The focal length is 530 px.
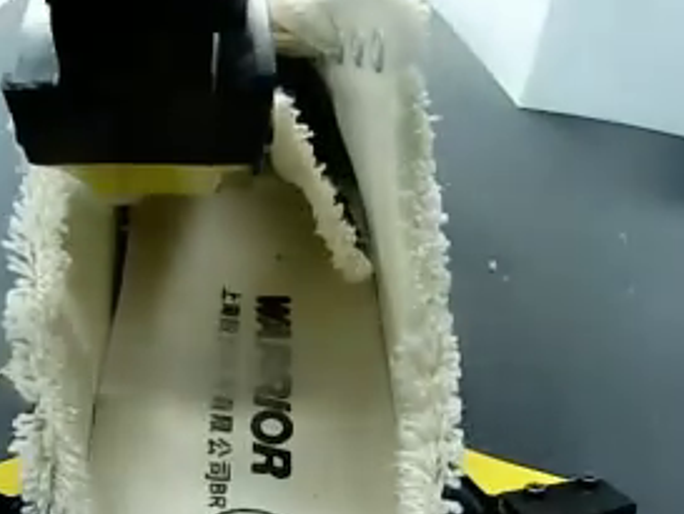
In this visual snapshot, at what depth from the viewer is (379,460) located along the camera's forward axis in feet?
0.313

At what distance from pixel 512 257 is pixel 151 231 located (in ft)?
0.435

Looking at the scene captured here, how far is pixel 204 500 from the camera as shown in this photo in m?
0.085

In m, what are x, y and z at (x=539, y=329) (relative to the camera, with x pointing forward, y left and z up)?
(0.172, -0.068, -0.024)

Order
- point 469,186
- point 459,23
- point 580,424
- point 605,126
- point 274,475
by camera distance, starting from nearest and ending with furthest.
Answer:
point 274,475, point 580,424, point 469,186, point 605,126, point 459,23

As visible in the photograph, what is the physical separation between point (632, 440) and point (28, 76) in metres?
0.182

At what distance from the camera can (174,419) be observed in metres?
0.095

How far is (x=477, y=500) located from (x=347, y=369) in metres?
0.039

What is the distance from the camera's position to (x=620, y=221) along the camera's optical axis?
22.6 cm

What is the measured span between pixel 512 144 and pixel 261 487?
22.0 centimetres

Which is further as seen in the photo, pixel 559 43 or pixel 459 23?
pixel 459 23

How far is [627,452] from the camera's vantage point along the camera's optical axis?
14.1 cm

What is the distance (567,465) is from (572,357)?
4.0 cm

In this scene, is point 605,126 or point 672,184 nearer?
point 672,184

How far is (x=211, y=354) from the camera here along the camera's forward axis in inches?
4.19

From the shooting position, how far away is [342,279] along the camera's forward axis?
0.131m

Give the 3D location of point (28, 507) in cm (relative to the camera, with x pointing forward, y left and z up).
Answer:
(6.5, 4.7, -4.0)

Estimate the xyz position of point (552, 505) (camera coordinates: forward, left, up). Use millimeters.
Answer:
(76, -36, -40)

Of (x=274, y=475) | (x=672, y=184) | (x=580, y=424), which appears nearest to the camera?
(x=274, y=475)

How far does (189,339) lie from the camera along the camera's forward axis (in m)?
0.108

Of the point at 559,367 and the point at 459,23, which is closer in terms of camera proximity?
the point at 559,367

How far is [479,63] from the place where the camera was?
33.0 centimetres

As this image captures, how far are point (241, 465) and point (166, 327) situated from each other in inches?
1.40
